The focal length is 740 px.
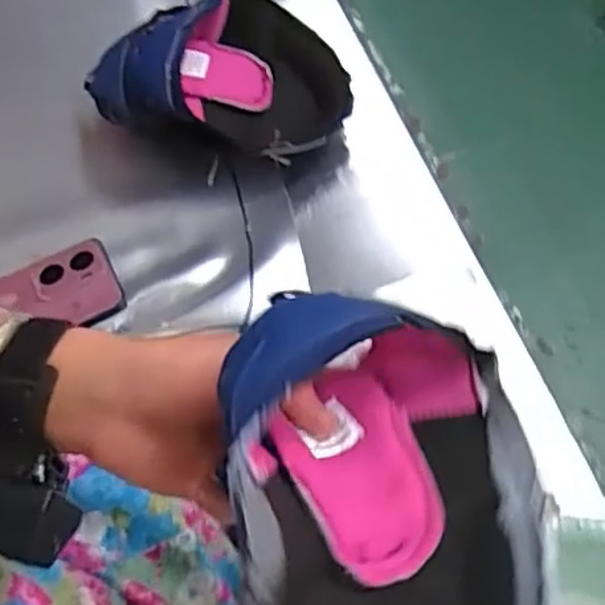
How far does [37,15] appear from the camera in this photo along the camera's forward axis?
810 mm

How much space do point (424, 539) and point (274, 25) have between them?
0.499 m

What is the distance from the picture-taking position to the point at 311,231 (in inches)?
26.43

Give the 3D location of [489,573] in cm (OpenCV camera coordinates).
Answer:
(8.6, 12.0, 34.4)

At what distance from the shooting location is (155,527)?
507mm

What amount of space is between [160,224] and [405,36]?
355 mm

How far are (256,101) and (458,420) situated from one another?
38.5cm

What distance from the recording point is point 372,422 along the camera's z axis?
0.362m

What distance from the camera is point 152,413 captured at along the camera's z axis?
1.164 feet

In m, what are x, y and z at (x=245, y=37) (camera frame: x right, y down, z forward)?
(-0.050, -0.245, 0.668)

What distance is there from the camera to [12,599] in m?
0.397

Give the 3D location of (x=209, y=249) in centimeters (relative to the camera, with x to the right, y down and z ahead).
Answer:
(-7.3, -4.8, 63.4)

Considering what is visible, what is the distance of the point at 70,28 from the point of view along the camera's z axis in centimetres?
78.6

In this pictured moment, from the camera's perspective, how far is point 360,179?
27.04 inches

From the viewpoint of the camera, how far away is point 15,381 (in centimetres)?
35.4
